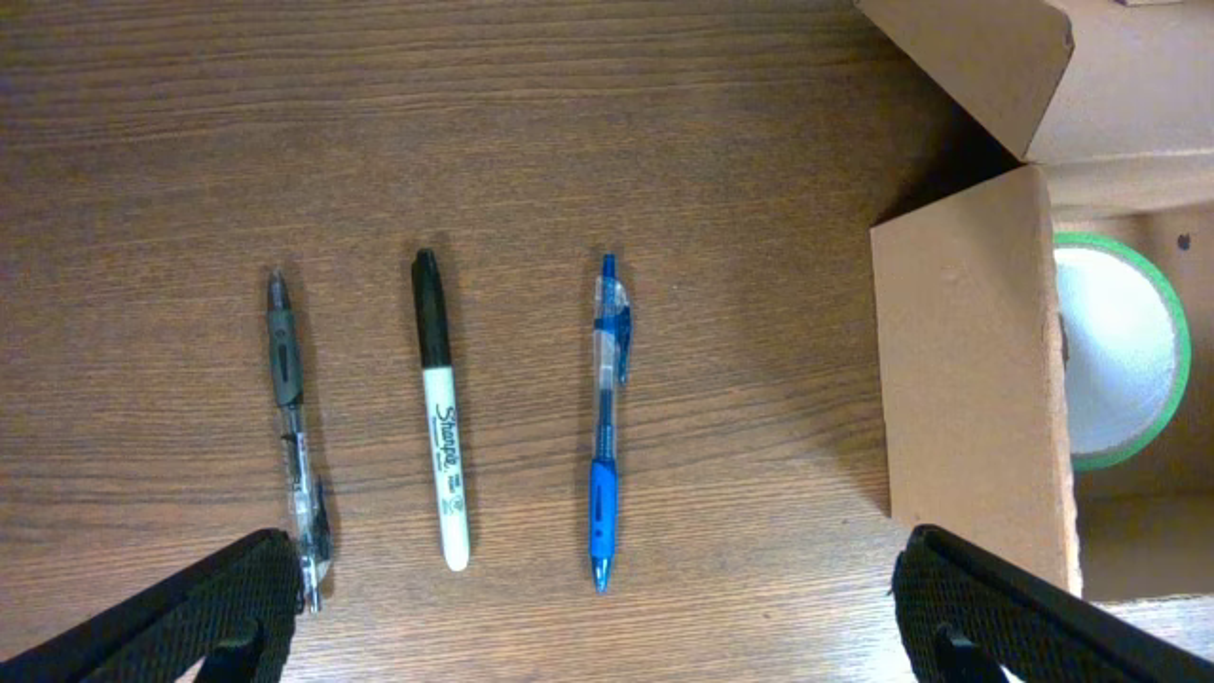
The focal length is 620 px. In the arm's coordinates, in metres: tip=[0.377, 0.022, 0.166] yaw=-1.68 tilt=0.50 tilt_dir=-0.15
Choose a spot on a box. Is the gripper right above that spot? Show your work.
Box: pixel (1082, 74)
Where the gripper would land: (595, 437)
Offset right in the picture ≈ 0.143 m
Offset up in the picture ≈ 0.118 m
Picture right, in the arm's axes = (cos(yaw), sin(yaw)) = (cos(-1.68), sin(-1.68)) = (-0.109, -0.994)
Picture up, in the arm's axes = (-sin(yaw), cos(yaw)) = (0.994, -0.109)
Move = offset right * picture right + offset up * picture up = 0.143 * (-0.109, -0.994) + 0.118 * (0.994, -0.109) = (0.102, -0.155) m
Target = tip + move = (0.377, 0.022) + (0.102, -0.155) = (0.479, -0.133) m
Distance to move = sqrt(0.102^2 + (-0.155)^2) = 0.186 m
Lined up (within 0.02 m)? 0.186 >= 0.02, so no
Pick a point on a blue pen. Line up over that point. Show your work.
Blue pen: pixel (613, 312)
Where the gripper would land: (595, 437)
Offset right in the picture ≈ 0.007 m
Offset up in the picture ≈ 0.053 m
Picture right, in the arm's axes = (cos(yaw), sin(yaw)) = (cos(-1.68), sin(-1.68)) = (-0.109, -0.994)
Picture up, in the arm's axes = (-sin(yaw), cos(yaw)) = (0.994, -0.109)
Move = offset right * picture right + offset up * picture up = 0.007 * (-0.109, -0.994) + 0.053 * (0.994, -0.109) = (0.052, -0.013) m
Target = tip + move = (0.377, 0.022) + (0.052, -0.013) = (0.429, 0.009) m
Distance to move = sqrt(0.052^2 + (-0.013)^2) = 0.054 m
Lined up to begin with (within 0.02 m)? 0.054 >= 0.02, so no
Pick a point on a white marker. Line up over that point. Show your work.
White marker: pixel (427, 285)
Where the gripper would land: (595, 437)
Offset right in the picture ≈ -0.071 m
Offset up in the picture ≈ 0.064 m
Picture right, in the arm's axes = (cos(yaw), sin(yaw)) = (cos(-1.68), sin(-1.68)) = (-0.109, -0.994)
Picture up, in the arm's axes = (-sin(yaw), cos(yaw)) = (0.994, -0.109)
Move = offset right * picture right + offset up * picture up = -0.071 * (-0.109, -0.994) + 0.064 * (0.994, -0.109) = (0.071, 0.064) m
Target = tip + move = (0.377, 0.022) + (0.071, 0.064) = (0.448, 0.086) m
Distance to move = sqrt(0.071^2 + 0.064^2) = 0.096 m
Lined up to begin with (within 0.02 m)? 0.096 >= 0.02, so no
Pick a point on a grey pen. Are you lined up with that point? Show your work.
Grey pen: pixel (306, 492)
Where the gripper would land: (595, 437)
Offset right in the picture ≈ -0.122 m
Offset up in the picture ≈ -0.025 m
Picture right, in the arm's axes = (cos(yaw), sin(yaw)) = (cos(-1.68), sin(-1.68)) = (-0.109, -0.994)
Picture up, in the arm's axes = (-sin(yaw), cos(yaw)) = (0.994, -0.109)
Move = offset right * picture right + offset up * picture up = -0.122 * (-0.109, -0.994) + (-0.025) * (0.994, -0.109) = (-0.012, 0.124) m
Target = tip + move = (0.377, 0.022) + (-0.012, 0.124) = (0.365, 0.146) m
Distance to move = sqrt((-0.012)^2 + 0.124^2) = 0.125 m
Lined up (within 0.02 m)? 0.125 >= 0.02, so no
